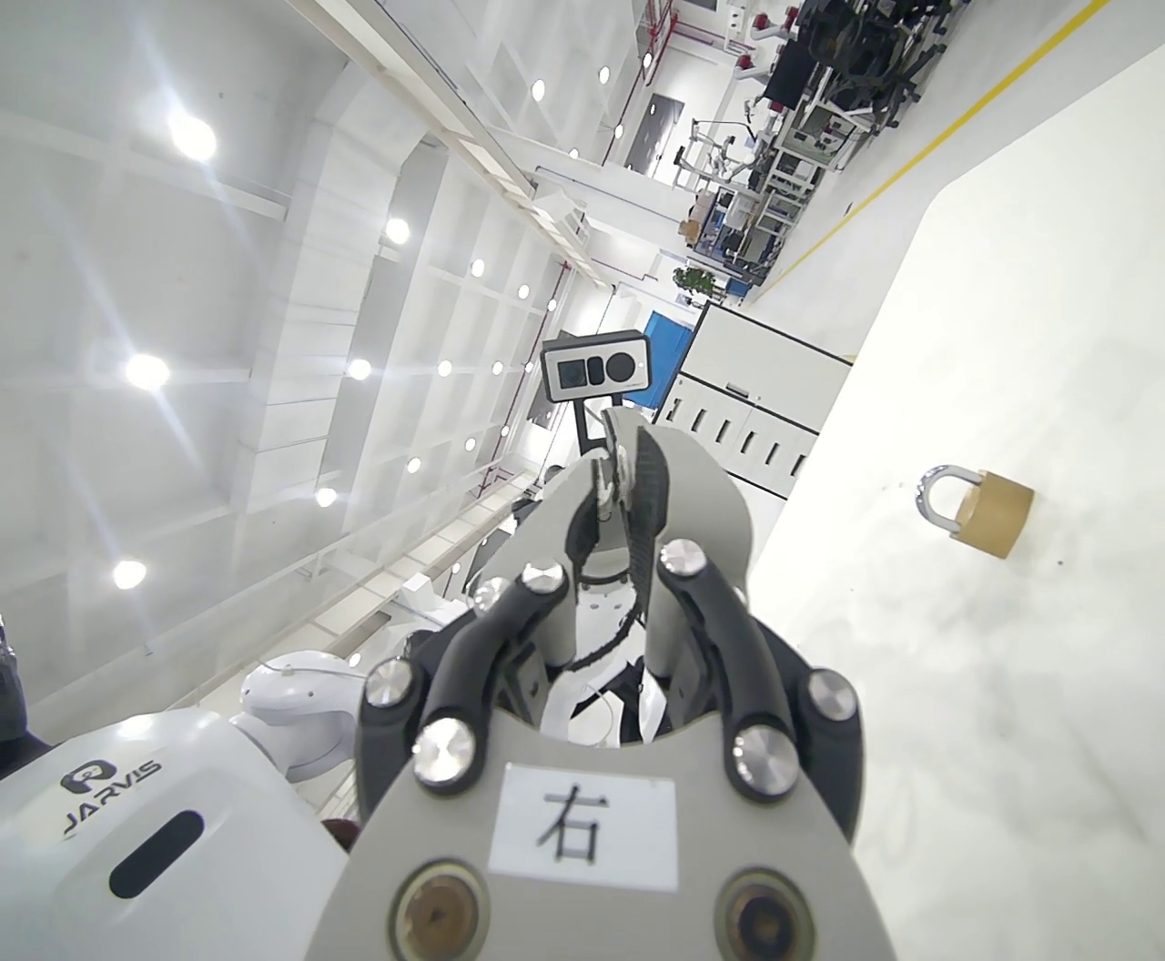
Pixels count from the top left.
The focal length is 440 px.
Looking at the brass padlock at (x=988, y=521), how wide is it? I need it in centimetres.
Around 6.0 cm, I'd say.
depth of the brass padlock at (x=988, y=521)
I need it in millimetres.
Around 243 mm.
